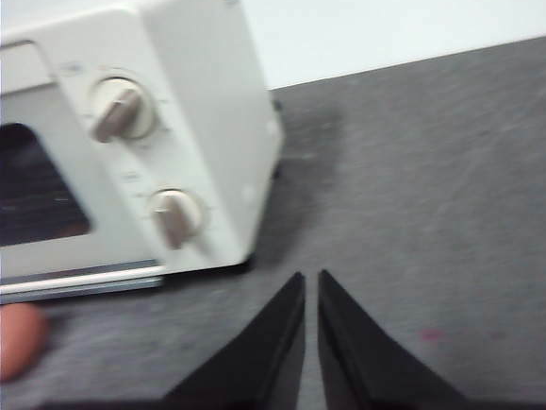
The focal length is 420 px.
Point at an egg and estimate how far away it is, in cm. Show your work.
Location: (24, 327)
Opposite edges: (24, 303), (24, 369)
Apparent size = 369 - 303 = 66 px
Physical size ≈ 4.6 cm
Depth = focal length × physical size / apparent size = 420 × 4.6 / 66 = 29.3 cm
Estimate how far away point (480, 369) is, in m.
0.22
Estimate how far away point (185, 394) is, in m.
0.07
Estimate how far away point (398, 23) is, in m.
0.64
